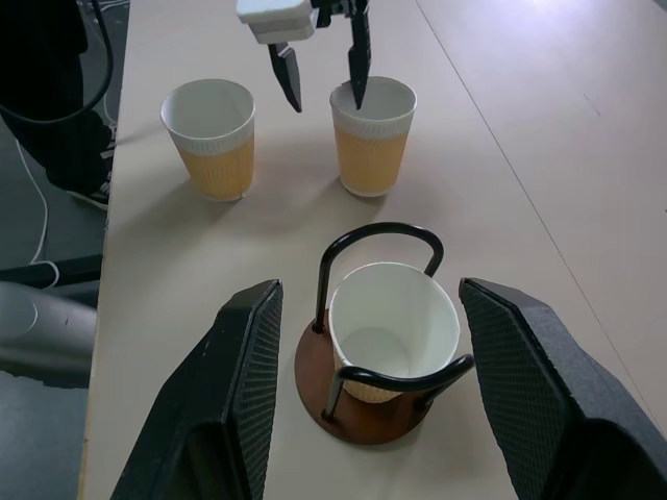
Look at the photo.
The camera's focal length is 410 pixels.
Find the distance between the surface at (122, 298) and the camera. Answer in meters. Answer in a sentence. The surface at (122, 298) appears at a camera distance of 0.326 m.
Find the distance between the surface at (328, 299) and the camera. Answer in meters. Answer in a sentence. The surface at (328, 299) appears at a camera distance of 0.332 m.
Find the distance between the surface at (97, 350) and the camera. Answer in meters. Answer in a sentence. The surface at (97, 350) appears at a camera distance of 0.302 m.
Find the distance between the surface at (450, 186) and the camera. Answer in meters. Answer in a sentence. The surface at (450, 186) appears at a camera distance of 0.412 m.
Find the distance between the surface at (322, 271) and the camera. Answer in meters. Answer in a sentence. The surface at (322, 271) appears at a camera distance of 0.235 m.
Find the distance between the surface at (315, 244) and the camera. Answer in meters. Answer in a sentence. The surface at (315, 244) appears at a camera distance of 0.364 m.
